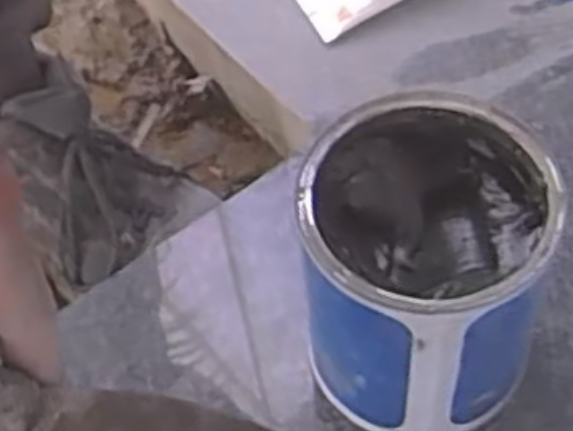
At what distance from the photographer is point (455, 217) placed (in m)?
0.413

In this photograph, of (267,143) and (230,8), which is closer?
(230,8)

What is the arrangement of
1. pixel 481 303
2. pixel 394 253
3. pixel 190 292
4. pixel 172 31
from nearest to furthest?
1. pixel 481 303
2. pixel 394 253
3. pixel 190 292
4. pixel 172 31

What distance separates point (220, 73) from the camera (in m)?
0.723

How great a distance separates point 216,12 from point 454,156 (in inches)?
9.20

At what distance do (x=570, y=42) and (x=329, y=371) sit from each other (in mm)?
262

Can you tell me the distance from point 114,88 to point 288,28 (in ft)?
0.753

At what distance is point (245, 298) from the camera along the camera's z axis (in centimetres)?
50.3

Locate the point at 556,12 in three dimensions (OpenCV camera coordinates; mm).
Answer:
(160, -121, 595)

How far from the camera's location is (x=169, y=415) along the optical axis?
12.11 inches

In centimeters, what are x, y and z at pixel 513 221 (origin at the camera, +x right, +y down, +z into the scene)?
(9.2, 0.2, 40.6)

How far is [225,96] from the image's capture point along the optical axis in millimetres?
735

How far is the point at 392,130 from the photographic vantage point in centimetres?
41.9

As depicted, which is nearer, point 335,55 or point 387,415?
point 387,415

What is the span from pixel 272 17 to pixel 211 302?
188 millimetres

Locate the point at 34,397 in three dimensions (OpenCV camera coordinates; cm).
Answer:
(-7.3, 5.3, 29.9)

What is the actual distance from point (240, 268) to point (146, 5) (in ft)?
1.066

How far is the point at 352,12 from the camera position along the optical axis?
0.592m

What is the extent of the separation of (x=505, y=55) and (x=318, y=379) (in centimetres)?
23.0

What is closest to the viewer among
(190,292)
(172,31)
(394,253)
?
(394,253)

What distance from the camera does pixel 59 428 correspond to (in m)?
0.303

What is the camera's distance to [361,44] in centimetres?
58.7

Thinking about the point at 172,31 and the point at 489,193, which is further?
the point at 172,31
